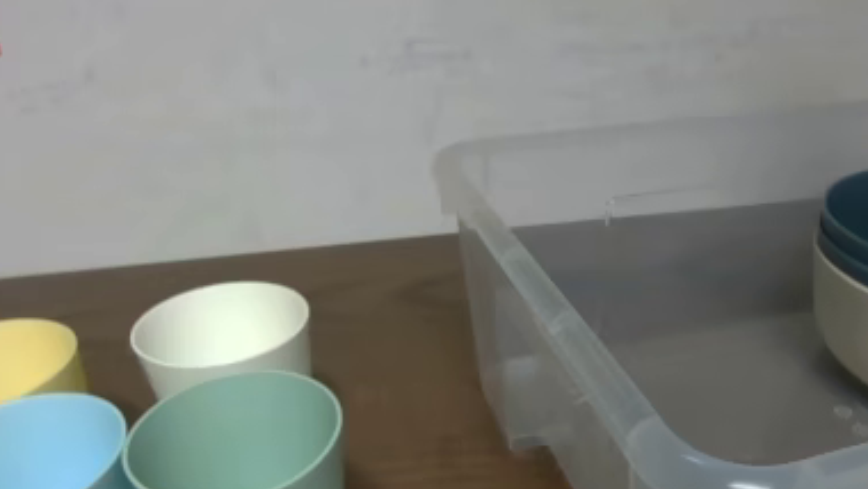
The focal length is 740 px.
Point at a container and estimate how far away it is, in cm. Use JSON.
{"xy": [766, 483], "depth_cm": 16.3}
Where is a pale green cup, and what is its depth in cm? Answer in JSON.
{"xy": [234, 446], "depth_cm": 30.8}
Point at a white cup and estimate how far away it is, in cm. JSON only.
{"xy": [229, 330], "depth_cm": 36.5}
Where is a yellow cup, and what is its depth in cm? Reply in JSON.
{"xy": [1, 359], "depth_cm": 33.6}
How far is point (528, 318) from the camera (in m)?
0.23
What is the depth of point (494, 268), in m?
0.27
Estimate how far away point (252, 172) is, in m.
0.57
